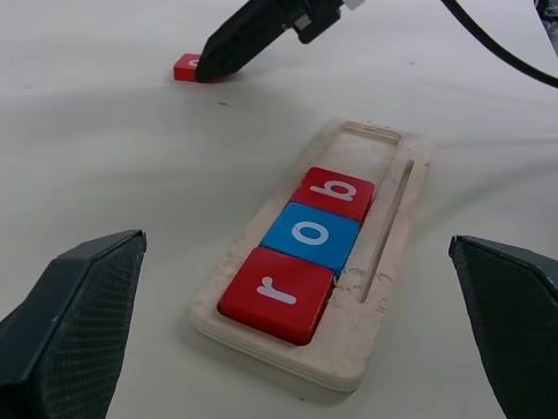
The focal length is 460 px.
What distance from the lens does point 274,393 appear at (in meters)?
0.129

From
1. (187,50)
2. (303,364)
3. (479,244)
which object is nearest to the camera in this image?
(479,244)

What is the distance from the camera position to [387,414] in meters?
0.126

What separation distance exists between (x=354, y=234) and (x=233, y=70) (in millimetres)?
170

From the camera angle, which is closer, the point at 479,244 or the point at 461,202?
the point at 479,244

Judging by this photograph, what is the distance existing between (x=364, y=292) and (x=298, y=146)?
110 millimetres

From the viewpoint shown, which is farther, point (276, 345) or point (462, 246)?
point (276, 345)

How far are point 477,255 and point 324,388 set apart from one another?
0.064 metres

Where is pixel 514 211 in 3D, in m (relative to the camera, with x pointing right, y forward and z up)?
(0.109, 0.211, -0.001)

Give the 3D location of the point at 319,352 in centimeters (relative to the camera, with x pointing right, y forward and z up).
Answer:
(1.2, 13.2, -4.2)

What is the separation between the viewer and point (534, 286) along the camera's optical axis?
0.073 metres

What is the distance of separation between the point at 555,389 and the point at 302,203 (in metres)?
0.125

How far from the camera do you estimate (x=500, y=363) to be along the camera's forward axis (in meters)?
0.082

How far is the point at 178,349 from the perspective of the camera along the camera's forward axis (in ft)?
0.453

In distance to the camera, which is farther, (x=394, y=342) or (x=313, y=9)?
(x=313, y=9)

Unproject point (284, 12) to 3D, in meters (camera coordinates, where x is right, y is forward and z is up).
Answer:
(0.003, 0.265, 0.114)

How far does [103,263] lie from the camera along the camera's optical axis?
0.252 ft

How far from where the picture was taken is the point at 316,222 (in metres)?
0.175

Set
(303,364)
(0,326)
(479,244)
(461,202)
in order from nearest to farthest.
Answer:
(0,326) → (479,244) → (303,364) → (461,202)

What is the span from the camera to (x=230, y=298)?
140 millimetres

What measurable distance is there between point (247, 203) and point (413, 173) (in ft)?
0.264

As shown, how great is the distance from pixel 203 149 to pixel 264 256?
95 mm

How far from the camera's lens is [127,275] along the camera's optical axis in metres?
0.090
